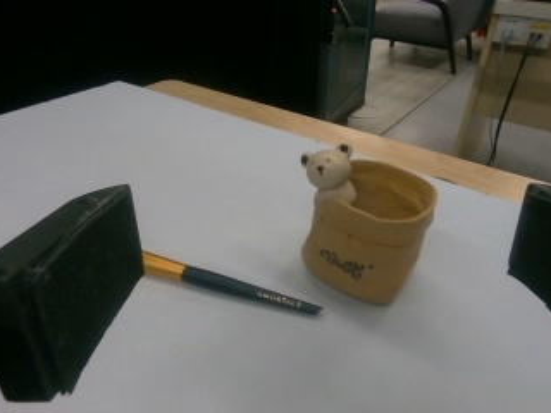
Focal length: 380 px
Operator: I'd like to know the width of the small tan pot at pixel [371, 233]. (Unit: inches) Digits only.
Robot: 2.8
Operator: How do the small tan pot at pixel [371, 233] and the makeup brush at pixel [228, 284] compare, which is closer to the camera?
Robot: small tan pot
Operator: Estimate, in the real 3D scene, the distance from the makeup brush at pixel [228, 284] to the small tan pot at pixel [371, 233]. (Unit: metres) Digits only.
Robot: 0.108
